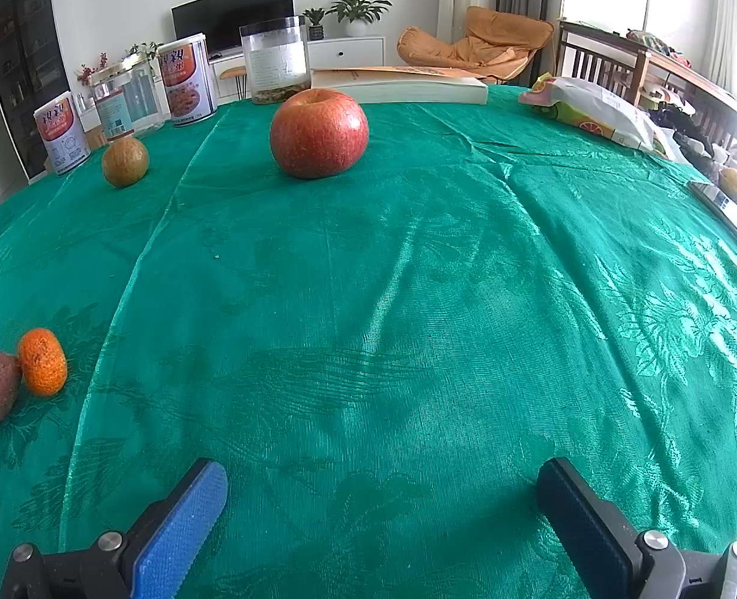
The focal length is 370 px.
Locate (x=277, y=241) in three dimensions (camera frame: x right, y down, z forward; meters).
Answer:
(-0.048, -0.032, 0.192)

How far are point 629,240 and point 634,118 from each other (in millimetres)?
258

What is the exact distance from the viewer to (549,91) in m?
0.338

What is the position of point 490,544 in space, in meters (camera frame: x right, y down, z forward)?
(0.036, 0.071, 0.087)

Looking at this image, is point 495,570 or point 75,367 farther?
point 75,367

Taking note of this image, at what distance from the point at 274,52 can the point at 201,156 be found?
18.9 centimetres

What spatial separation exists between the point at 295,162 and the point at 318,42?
2593 mm

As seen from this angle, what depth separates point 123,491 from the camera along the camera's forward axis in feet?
0.323

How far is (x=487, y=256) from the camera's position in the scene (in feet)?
0.582

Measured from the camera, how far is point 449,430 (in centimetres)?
11.5

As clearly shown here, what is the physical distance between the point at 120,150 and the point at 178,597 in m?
0.340

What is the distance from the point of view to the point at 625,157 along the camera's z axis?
303 millimetres

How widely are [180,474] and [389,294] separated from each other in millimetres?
111

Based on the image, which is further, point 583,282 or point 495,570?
point 583,282

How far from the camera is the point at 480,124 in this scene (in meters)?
0.324

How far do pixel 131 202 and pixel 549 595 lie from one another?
14.01 inches

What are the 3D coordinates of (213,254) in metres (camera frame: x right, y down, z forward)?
(-0.084, -0.027, 0.189)

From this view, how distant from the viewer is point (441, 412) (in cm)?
11.9

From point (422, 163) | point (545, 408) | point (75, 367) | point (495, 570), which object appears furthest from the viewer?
point (422, 163)

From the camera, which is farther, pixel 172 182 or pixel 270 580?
pixel 172 182

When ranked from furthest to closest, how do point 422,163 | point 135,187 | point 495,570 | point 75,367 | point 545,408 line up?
point 135,187
point 422,163
point 75,367
point 545,408
point 495,570

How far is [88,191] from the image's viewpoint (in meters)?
0.299

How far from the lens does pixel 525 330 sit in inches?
5.65
